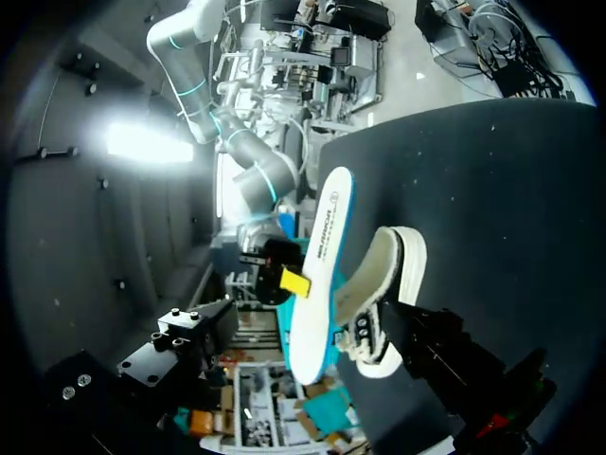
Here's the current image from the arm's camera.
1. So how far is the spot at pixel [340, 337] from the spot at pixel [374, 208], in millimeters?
That's roughly 245 millimeters.
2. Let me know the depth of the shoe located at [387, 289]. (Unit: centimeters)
The camera is 22.5 centimeters from the shoe located at [387, 289].
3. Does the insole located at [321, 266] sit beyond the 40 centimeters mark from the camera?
no
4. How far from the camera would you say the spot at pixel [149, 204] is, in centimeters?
Around 276.5 centimeters.
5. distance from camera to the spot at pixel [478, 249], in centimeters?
Around 15.3 centimeters.
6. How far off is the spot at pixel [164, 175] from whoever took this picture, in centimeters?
Looks like 315.7 centimeters.
